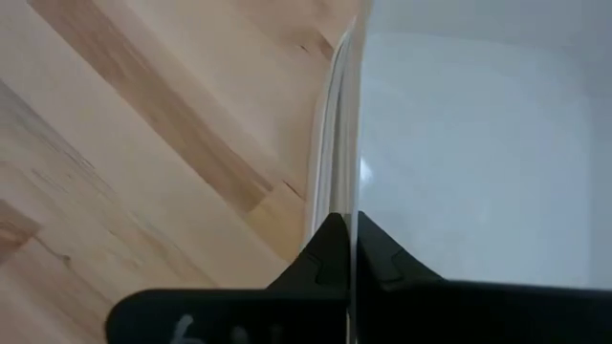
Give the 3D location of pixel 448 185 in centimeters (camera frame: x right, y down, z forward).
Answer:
(7.4, 0.7, 16.1)

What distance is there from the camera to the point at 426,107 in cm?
15.6

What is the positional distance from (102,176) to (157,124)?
0.164 ft

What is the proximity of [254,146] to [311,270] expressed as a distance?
172 millimetres

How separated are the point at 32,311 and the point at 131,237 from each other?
2.93 inches

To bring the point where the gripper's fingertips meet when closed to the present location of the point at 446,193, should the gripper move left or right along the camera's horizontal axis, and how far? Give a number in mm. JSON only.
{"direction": "right", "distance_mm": 62}

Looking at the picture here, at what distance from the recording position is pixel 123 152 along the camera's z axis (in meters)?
0.210

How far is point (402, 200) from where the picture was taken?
156 mm

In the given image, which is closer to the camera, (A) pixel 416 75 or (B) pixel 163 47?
(A) pixel 416 75

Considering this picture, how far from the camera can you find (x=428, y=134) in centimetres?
15.7

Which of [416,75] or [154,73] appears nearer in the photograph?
[416,75]

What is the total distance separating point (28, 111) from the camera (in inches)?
7.87

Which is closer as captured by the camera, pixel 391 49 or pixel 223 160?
pixel 391 49

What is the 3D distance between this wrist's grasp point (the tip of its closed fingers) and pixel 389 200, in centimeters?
5.4

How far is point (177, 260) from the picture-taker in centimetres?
21.6

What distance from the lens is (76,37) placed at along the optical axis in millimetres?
206

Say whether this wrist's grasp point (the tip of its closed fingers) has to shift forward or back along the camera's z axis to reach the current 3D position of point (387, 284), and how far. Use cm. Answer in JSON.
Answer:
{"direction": "back", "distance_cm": 5.0}

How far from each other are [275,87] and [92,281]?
0.604 feet

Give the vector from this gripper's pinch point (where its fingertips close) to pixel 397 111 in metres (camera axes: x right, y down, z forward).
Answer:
(0.034, -0.049, 0.043)

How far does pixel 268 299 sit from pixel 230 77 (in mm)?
213

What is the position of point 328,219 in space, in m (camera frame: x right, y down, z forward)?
(0.007, 0.015, 0.098)

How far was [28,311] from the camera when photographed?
19.8 cm

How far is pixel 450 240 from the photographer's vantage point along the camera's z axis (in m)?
0.163

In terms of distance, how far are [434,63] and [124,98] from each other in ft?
0.650

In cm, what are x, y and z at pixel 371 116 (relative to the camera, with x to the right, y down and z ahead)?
(3.1, -2.7, 14.9)
